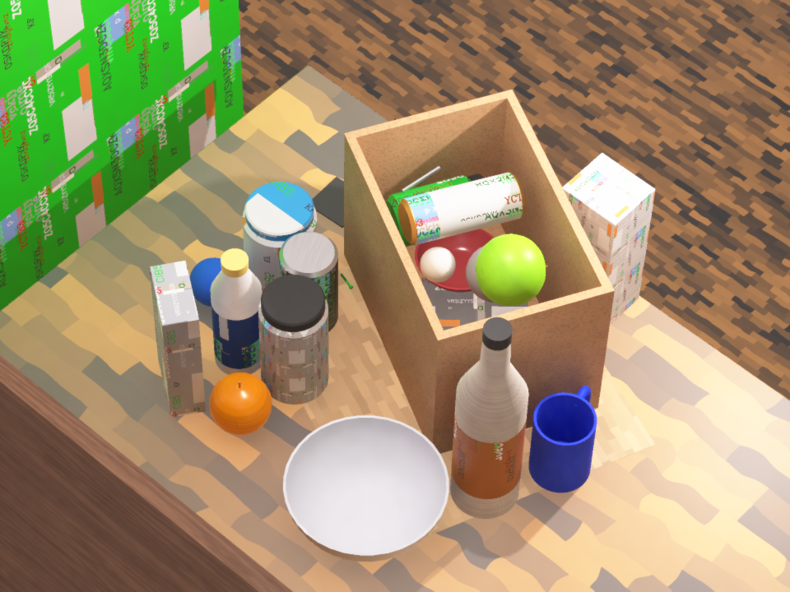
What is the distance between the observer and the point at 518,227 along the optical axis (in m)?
3.062

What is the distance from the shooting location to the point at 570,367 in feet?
9.491

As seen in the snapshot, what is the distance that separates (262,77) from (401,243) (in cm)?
161.5

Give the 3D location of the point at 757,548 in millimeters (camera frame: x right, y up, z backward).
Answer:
(394, -275, -2871)

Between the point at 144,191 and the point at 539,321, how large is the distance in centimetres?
79.8

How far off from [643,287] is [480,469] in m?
1.393

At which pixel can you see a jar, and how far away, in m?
(294, 339), 2.867 m

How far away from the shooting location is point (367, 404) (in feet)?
9.763

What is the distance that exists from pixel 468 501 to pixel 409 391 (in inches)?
6.32

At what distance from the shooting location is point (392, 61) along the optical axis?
4.432 m

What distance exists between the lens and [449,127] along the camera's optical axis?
2969 millimetres

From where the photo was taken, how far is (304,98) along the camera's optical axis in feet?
10.659

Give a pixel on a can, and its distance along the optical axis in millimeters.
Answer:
[461, 208], 2904 millimeters

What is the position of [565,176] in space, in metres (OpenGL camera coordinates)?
(0.277, 0.195, -4.288)

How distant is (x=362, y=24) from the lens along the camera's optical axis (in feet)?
14.703

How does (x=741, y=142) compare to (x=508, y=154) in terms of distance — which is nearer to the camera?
(x=508, y=154)

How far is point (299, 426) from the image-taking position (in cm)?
295.7

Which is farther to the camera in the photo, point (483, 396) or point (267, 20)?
point (267, 20)

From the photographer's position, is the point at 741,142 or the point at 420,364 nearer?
the point at 420,364
